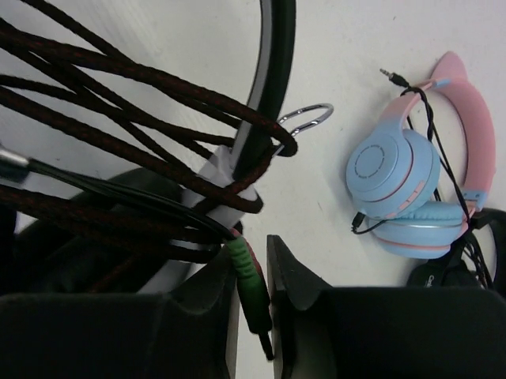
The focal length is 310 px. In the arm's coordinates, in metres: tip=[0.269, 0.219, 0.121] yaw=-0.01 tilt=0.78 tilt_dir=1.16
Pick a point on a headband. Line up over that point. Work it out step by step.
Headband: pixel (448, 80)
Where the gripper would land: (198, 198)
Gap right in the picture ≈ 0.251 m
Gap up in the picture ≈ 0.111 m
Picture right, in the arm's axes = (cos(yaw), sin(yaw)) = (cos(-0.01), sin(-0.01)) = (1.000, -0.010)
Picture up, in the arm's axes = (-sin(yaw), cos(yaw)) = (0.010, 1.000)
Move = gap right × picture right + gap up × picture up = 0.251 × (1.000, -0.010) + 0.111 × (0.010, 1.000) = (0.252, 0.108) m
Target = tip + move = (0.269, 0.219) + (0.252, 0.108) = (0.521, 0.327) m
Distance to move = √(0.252² + 0.108²) = 0.274 m
Lined up before the move (within 0.02 m)? 0.274 ≥ 0.02, so no
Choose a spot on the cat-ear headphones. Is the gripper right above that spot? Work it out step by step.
Cat-ear headphones: pixel (394, 167)
Where the gripper would land: (198, 198)
Gap right in the picture ≈ 0.152 m
Gap up in the picture ≈ 0.027 m
Picture right, in the arm's axes = (cos(yaw), sin(yaw)) = (cos(-0.01), sin(-0.01)) = (1.000, -0.010)
Picture up, in the arm's axes = (-sin(yaw), cos(yaw)) = (0.010, 1.000)
Move = gap right × picture right + gap up × picture up = 0.152 × (1.000, -0.010) + 0.027 × (0.010, 1.000) = (0.152, 0.025) m
Target = tip + move = (0.269, 0.219) + (0.152, 0.025) = (0.421, 0.244) m
Distance to move = √(0.152² + 0.025²) = 0.154 m
Lined up (within 0.02 m)? 0.154 ≥ 0.02, so no
